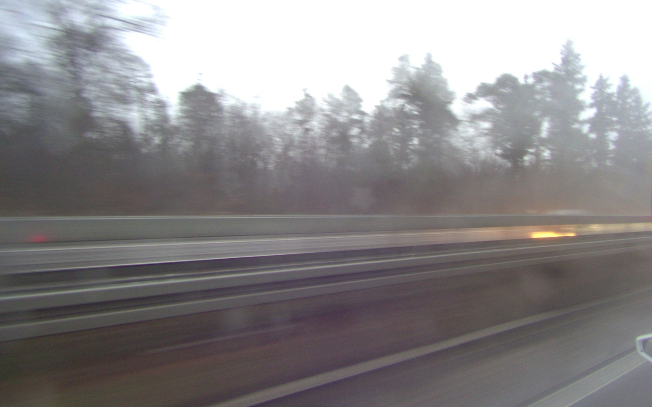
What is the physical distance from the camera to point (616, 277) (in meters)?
5.70

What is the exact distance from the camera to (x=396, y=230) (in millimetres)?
4472

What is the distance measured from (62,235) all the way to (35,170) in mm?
520

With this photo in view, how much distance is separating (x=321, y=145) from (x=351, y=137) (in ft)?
10.9

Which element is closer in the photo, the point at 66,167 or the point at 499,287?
the point at 499,287

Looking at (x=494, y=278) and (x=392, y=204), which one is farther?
(x=392, y=204)

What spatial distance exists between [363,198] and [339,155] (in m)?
4.79

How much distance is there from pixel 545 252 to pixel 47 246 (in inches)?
279

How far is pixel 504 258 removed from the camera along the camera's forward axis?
5352 millimetres

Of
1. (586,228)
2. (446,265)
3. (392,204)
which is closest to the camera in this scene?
(446,265)

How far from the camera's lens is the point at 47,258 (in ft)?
8.50

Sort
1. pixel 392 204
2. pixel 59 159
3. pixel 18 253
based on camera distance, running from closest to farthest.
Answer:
pixel 18 253
pixel 59 159
pixel 392 204

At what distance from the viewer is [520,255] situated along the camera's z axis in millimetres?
5601

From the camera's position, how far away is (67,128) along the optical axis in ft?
87.0

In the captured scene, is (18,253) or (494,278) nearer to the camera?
(18,253)

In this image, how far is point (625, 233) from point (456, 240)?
6287 millimetres

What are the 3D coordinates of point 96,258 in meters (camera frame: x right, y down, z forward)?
(-2.03, 0.44, 2.93)

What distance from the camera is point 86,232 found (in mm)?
2722

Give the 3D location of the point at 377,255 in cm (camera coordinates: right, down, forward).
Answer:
(67, 65, 459)

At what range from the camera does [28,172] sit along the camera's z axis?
2511mm

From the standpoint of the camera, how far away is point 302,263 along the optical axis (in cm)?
375

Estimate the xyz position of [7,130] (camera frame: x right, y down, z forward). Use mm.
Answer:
(-19399, -4422, 20235)

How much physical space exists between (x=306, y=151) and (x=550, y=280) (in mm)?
31405
